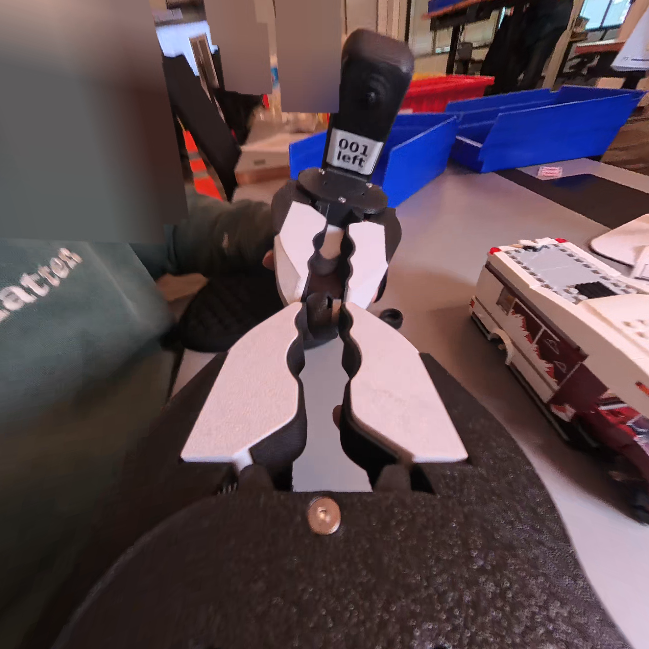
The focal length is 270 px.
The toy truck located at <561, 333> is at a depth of 0.174 m.
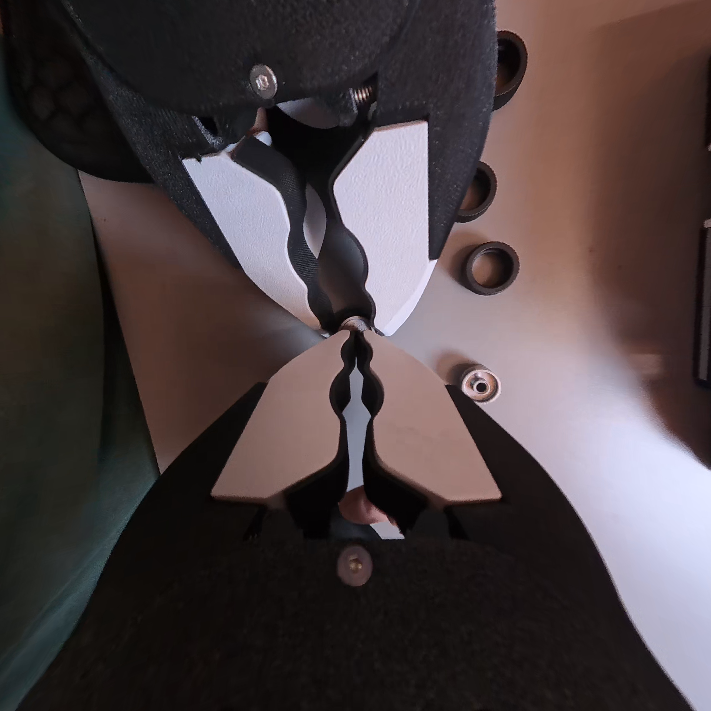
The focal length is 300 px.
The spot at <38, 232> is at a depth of 0.153 m.
